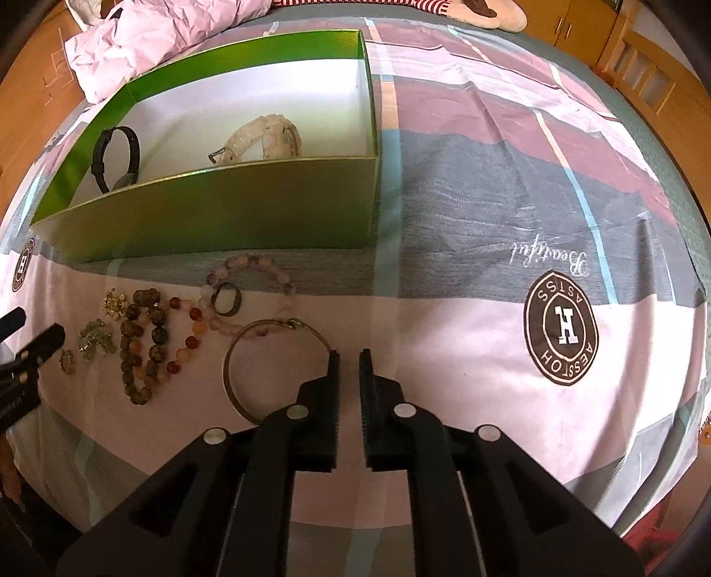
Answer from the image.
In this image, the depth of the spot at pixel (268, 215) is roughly 0.132 m.
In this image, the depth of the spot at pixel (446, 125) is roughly 0.214 m.
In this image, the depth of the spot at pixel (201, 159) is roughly 0.196 m.
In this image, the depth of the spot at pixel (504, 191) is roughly 0.186 m.
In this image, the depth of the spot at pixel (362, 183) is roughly 0.112 m.
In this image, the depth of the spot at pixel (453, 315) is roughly 0.151 m.
